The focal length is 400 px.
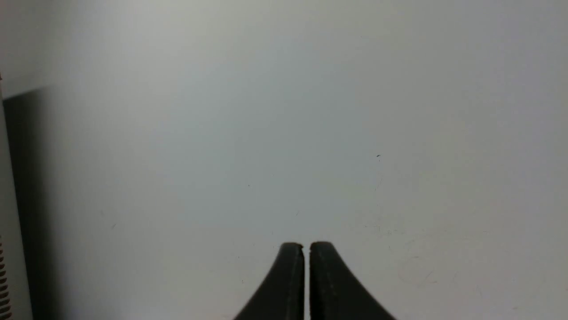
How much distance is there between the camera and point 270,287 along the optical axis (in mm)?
89

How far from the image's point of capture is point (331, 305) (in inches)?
3.28

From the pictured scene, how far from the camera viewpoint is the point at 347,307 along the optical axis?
0.08m

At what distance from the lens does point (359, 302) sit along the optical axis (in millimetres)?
84
